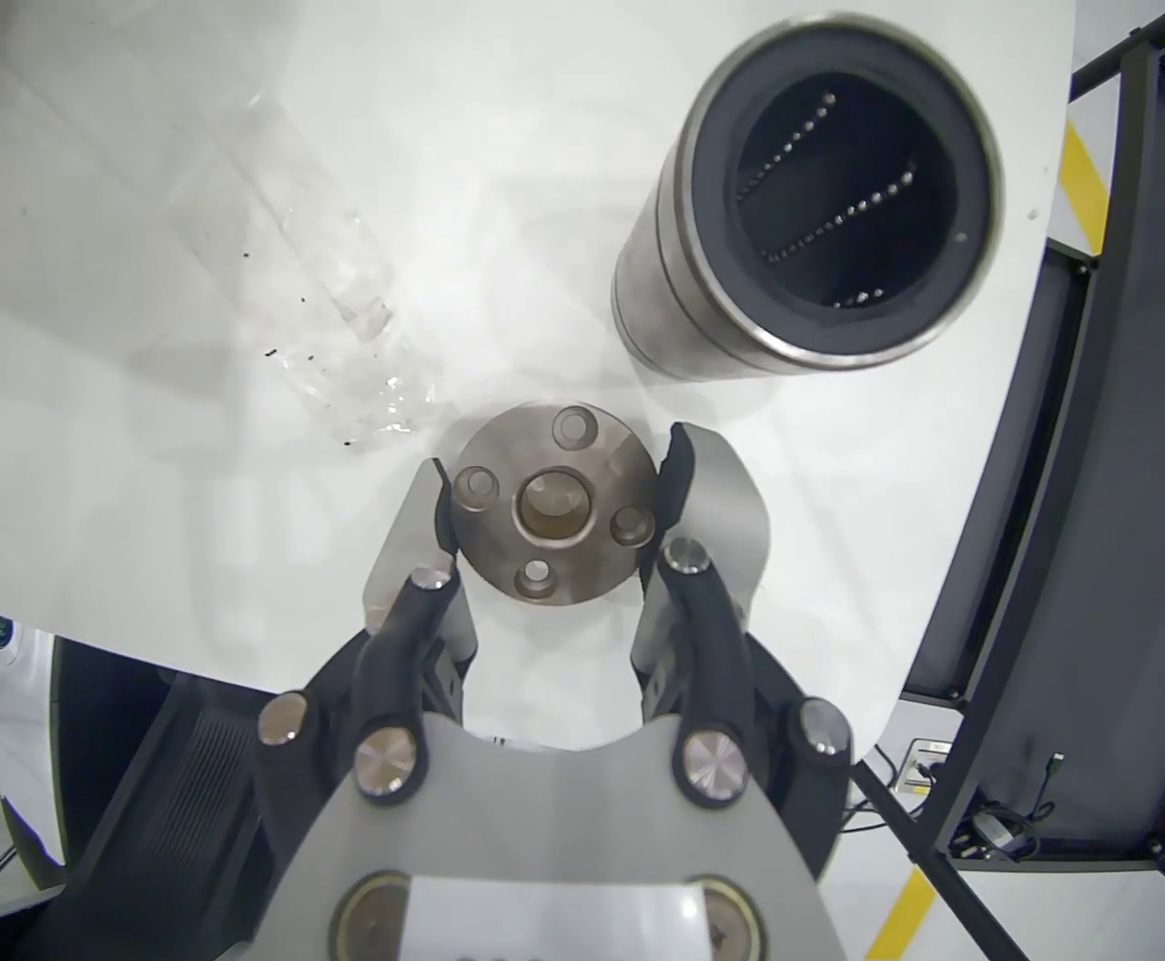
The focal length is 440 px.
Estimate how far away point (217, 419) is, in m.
0.132
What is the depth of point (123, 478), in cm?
13.4
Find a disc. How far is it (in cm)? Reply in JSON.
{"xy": [555, 507], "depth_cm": 11.1}
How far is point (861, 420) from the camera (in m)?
0.136
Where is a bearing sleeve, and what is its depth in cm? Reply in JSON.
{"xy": [811, 208], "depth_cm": 8.7}
